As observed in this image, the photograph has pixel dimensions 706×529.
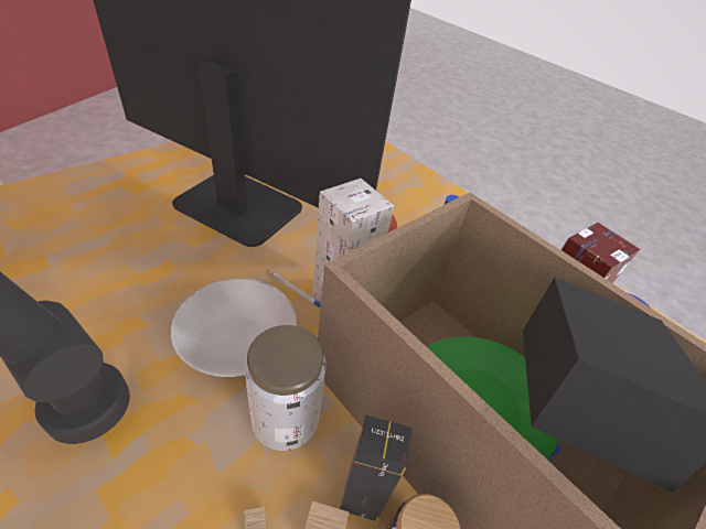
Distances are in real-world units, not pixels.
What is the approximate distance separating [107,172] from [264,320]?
530mm

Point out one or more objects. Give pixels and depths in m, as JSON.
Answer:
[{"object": "monitor", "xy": [260, 96], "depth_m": 0.656}, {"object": "jar", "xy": [285, 386], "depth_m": 0.420}, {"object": "box", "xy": [614, 386], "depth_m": 0.322}]

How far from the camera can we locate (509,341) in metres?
0.630

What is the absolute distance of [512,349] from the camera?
1.976ft

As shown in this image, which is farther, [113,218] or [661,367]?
[113,218]

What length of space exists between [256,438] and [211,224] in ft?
1.389

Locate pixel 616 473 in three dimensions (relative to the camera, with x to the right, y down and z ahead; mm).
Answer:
(346, 275, 548)

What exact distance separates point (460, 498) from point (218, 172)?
64.8cm

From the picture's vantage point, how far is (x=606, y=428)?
0.337 metres

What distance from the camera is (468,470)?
39.9 centimetres

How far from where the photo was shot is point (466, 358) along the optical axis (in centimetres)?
61.1

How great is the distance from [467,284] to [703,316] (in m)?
1.956

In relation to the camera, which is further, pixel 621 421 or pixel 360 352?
pixel 360 352

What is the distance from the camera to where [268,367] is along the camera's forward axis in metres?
0.433

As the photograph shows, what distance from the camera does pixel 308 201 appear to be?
738 mm

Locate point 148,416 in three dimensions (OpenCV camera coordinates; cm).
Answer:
(-26.2, 19.4, 53.5)

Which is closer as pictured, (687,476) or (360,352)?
(687,476)

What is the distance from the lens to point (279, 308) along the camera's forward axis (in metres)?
0.651
